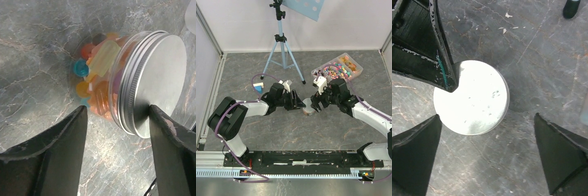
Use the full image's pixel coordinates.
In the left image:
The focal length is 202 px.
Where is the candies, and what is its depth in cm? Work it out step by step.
Position in the image: (103, 56)
Opposite edges: (92, 75), (116, 42)
Size in pixels = √((116 - 92)² + (75 - 42)²) = 41 px
Real size ≈ 3.0 cm
Depth = focal length · real size / size in pixels = 202 · 3.0 / 41 = 14.8 cm
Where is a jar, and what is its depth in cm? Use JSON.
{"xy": [105, 105], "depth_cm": 14.1}
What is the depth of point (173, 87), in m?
0.168
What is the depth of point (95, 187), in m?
0.225
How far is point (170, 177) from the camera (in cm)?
9.1
